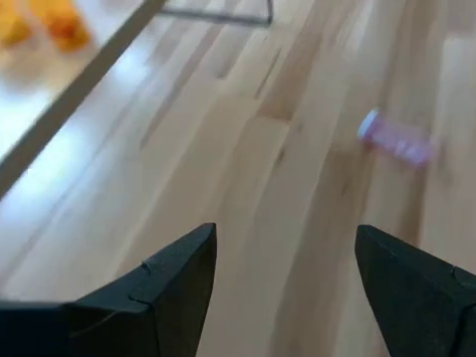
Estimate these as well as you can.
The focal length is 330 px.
1. A gripper sweeps horizontally across the image from the right edge to the left edge. Which does it pass first, the pink bottle at (398, 139) or the yellow bottle at (65, 20)? Format: JSON
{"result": "the pink bottle"}
2. An arm moving in from the image's left side grabs the first object it reaches horizontally. Which is it, the pink bottle at (398, 139) or the yellow bottle at (65, 20)? Format: JSON
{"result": "the yellow bottle"}
